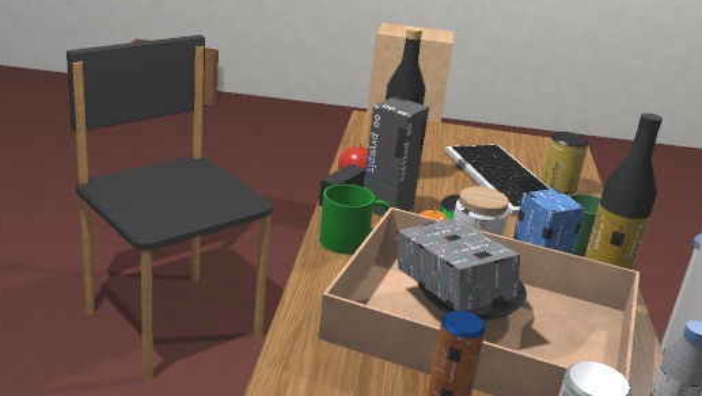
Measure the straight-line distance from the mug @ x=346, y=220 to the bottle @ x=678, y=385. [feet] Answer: Estimated: 1.8 ft.
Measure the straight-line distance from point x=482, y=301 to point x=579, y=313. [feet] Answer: Estimated: 0.7 ft.
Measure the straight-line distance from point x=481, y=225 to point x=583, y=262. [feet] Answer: Estimated: 0.5 ft.
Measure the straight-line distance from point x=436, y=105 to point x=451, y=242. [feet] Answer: Estimated: 5.5 ft.
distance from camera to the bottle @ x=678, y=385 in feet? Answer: Roughly 3.2 ft from the viewpoint.
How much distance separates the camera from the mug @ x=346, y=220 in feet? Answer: Somewhere near 4.3 ft.
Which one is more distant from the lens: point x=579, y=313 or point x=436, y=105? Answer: I think point x=436, y=105.
